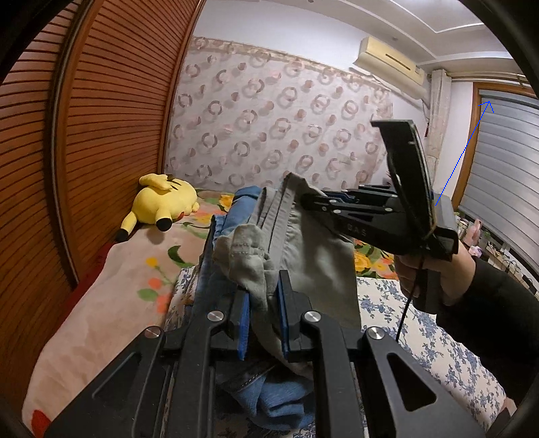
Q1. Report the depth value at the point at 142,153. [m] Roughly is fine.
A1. 0.8 meters

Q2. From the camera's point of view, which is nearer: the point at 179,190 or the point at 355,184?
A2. the point at 179,190

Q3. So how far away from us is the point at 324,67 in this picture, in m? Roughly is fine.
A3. 1.5 meters

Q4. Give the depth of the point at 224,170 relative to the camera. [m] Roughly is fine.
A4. 2.0 meters

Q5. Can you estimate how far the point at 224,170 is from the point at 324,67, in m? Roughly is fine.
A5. 1.5 meters

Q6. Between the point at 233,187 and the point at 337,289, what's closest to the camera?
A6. the point at 337,289

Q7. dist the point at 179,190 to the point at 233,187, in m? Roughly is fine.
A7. 1.1 meters

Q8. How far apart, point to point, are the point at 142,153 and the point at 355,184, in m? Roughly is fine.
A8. 2.0 meters

